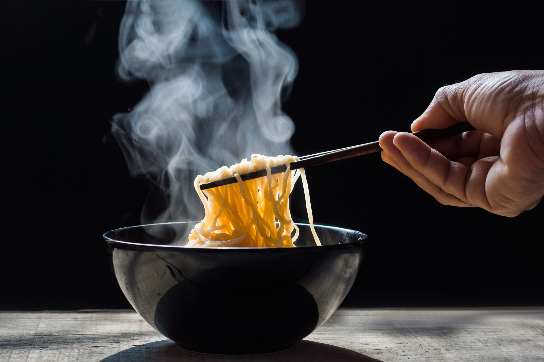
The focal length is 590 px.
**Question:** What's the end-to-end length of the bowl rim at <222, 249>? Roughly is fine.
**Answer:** 16 cm.

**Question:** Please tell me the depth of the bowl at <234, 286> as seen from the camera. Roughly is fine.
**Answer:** 35 cm.

